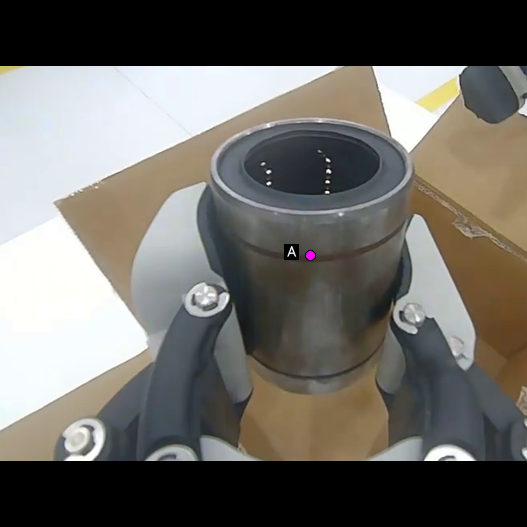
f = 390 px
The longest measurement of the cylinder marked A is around 3.2 inches.
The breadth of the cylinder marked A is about 2.0 inches.
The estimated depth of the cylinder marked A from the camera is 3.4 inches.
